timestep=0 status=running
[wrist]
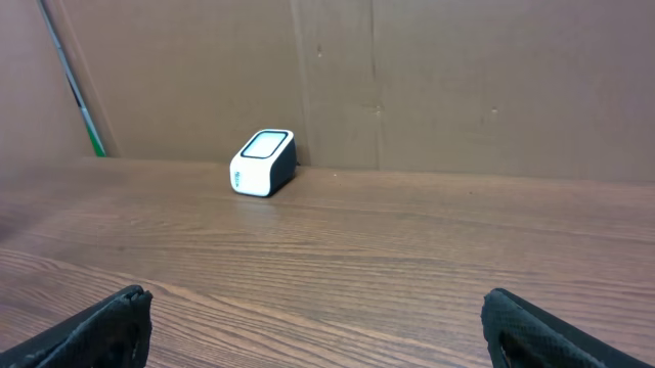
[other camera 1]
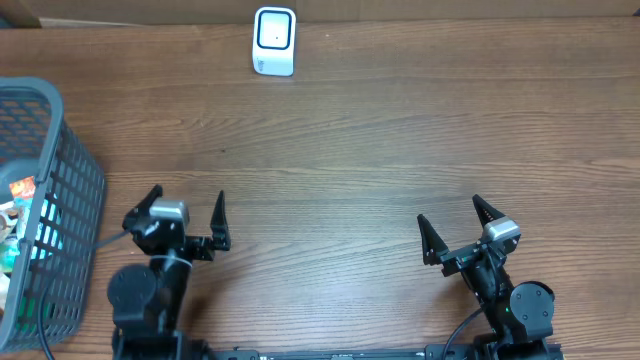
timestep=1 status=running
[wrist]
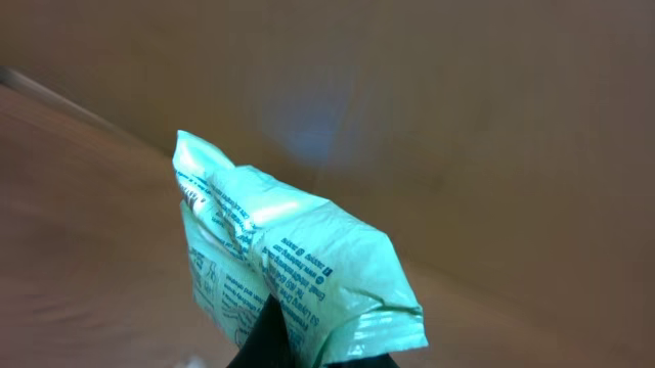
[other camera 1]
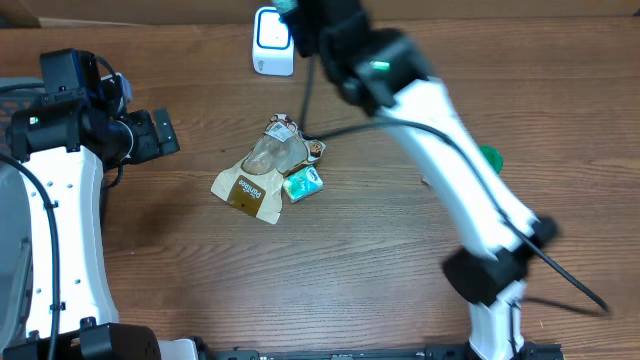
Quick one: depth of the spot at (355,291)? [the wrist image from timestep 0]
Its depth is about 35.8cm.
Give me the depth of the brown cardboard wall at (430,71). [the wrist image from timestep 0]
Its depth is about 54.4cm.
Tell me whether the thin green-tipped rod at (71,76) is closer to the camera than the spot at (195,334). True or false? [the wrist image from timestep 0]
False
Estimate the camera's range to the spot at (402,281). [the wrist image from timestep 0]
The camera is 36.6cm from the spot at (402,281).
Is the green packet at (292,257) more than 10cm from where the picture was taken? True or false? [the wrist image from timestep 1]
False
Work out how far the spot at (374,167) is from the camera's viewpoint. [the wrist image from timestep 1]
Depth: 44.5cm.
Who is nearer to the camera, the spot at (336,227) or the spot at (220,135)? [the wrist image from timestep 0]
The spot at (336,227), by the look of it.
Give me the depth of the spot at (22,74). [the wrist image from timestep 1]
Looks like 61.3cm.
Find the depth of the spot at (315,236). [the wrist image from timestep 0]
The depth is 46.4cm.
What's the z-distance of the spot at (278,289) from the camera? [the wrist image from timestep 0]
The camera is 37.4cm from the spot at (278,289).
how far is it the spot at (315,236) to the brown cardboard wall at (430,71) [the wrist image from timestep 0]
Just about 32.9cm.
